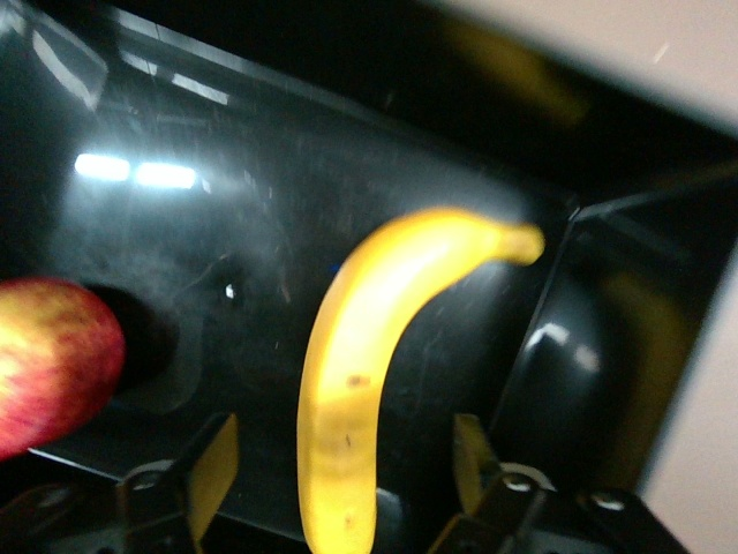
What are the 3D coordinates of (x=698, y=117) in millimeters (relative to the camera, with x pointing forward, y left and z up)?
(135, -100, 50)

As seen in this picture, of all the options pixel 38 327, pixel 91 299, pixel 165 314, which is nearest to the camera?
pixel 38 327

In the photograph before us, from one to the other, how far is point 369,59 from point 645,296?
0.455ft

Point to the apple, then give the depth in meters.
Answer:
(52,364), 0.159 meters

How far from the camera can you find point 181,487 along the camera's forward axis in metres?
0.116

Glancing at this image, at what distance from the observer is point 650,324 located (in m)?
0.158

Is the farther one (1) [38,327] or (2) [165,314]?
(2) [165,314]

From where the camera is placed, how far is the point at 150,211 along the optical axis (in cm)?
21.3

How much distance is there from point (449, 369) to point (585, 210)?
10.3cm

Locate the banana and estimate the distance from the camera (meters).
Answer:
[356, 346], 0.179 meters

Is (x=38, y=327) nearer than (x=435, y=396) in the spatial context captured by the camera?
Yes

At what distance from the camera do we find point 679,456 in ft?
0.775

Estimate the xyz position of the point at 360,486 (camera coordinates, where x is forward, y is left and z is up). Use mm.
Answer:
(185, 5, -85)

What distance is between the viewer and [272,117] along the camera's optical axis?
0.214 meters

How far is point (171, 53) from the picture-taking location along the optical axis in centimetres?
21.0

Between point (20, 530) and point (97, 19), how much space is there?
0.707 ft

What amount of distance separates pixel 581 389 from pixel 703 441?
0.380 ft

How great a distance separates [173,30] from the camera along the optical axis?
0.681 feet

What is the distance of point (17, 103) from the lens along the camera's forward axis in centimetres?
20.7
